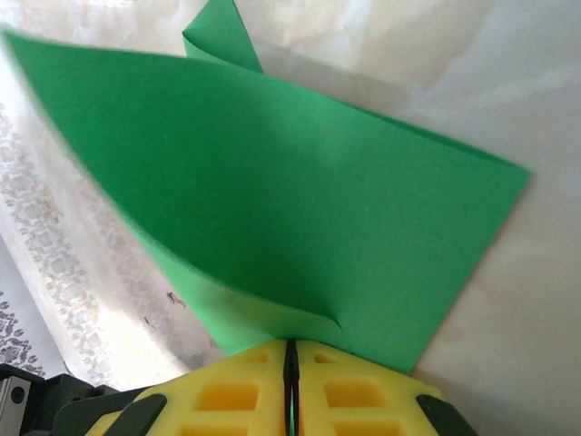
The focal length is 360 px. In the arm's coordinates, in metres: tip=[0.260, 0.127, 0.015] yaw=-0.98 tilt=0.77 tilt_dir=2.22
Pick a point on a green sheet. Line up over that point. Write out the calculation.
Green sheet: at (300, 213)
Going straight down, the gripper lands at: (308, 344)
Error right in the picture ≈ 0.002 m
Error up in the picture ≈ 0.042 m
Picture right, in the arm's axes = (cos(yaw), sin(yaw)) = (cos(-0.98), sin(-0.98)) = (0.557, -0.830)
Picture up, in the arm's axes = (-sin(yaw), cos(yaw)) = (0.830, 0.557)
Move = error right × picture right + error up × picture up = 0.002 × (0.557, -0.830) + 0.042 × (0.830, 0.557) = (0.036, 0.022) m
Target = tip + move = (0.260, 0.127) + (0.036, 0.022) = (0.296, 0.149) m
Distance to move = √(0.036² + 0.022²) = 0.042 m
Lined up to begin with (within 0.02 m)? 0.042 ≥ 0.02, so no
